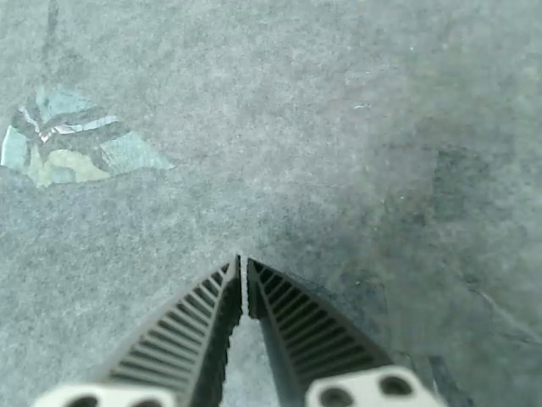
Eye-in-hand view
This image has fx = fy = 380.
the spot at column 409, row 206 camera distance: 14.9 cm.
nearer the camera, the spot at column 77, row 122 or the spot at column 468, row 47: The spot at column 468, row 47.
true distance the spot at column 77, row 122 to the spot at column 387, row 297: 16.8 cm.
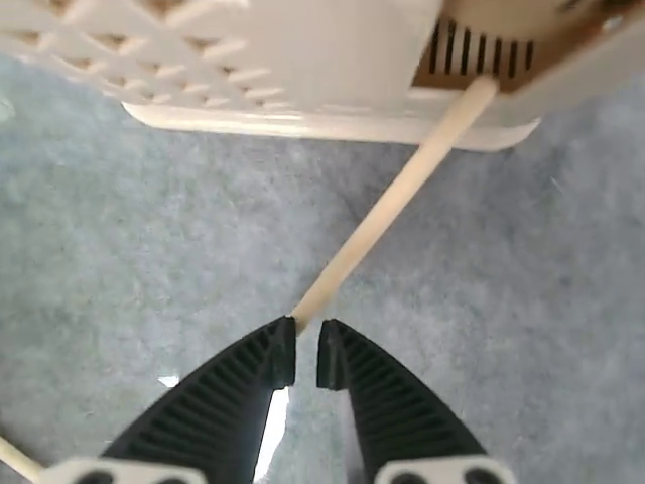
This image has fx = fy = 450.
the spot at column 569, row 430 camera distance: 15.6 cm.
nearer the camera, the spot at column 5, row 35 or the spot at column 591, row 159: The spot at column 5, row 35.
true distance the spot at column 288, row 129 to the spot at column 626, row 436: 15.3 cm.
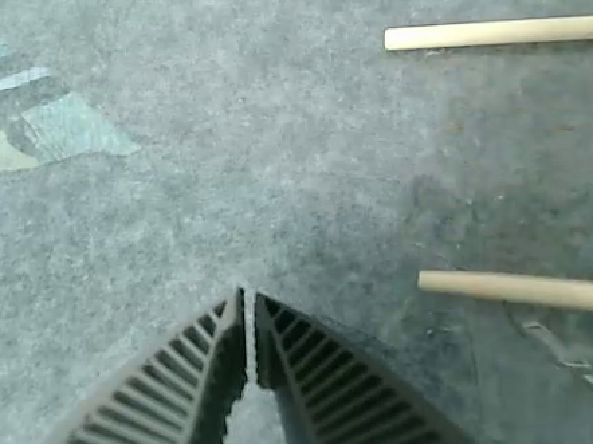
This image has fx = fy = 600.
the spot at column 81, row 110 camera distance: 18.2 cm.
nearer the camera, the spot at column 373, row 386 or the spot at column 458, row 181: The spot at column 373, row 386.
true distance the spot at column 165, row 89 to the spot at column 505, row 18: 9.6 cm.
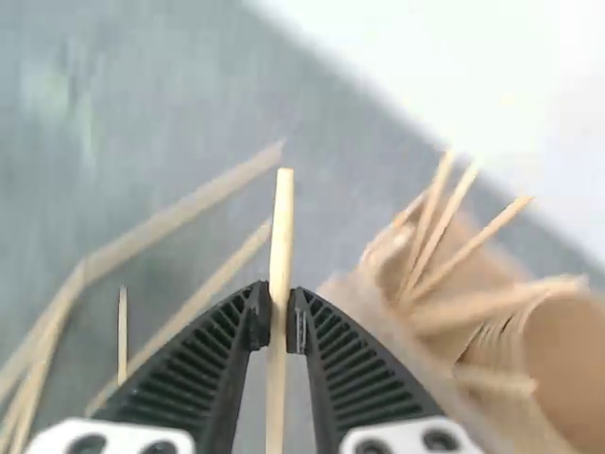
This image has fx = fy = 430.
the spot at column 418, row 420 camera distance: 7.9 cm.
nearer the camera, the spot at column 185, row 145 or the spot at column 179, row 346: The spot at column 179, row 346.
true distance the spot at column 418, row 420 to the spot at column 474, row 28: 36.6 cm.
